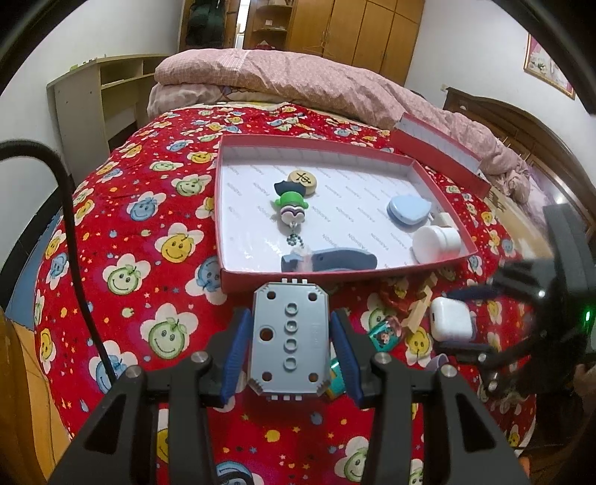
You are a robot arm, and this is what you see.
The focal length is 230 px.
Measured from the camera, the spot at (336,219) is 218 mm away.
Of the spot at (211,349) and the spot at (297,112), the one sitting further away is the spot at (297,112).
The actual distance between the spot at (297,112) and the spot at (336,219) is close to 393 mm.
